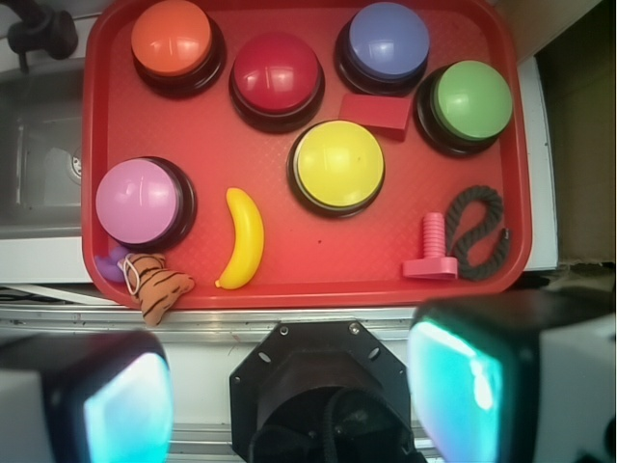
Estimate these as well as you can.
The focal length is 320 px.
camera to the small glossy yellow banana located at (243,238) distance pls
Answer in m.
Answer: About 0.268 m from the camera.
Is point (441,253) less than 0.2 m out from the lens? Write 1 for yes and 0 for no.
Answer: 0
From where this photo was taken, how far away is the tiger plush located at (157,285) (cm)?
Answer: Roughly 25.3 cm.
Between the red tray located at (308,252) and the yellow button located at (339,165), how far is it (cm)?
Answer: The distance is about 8.2 cm.
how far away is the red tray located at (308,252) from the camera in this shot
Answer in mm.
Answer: 290 mm, roughly.
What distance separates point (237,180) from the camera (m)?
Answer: Maybe 0.291 m.
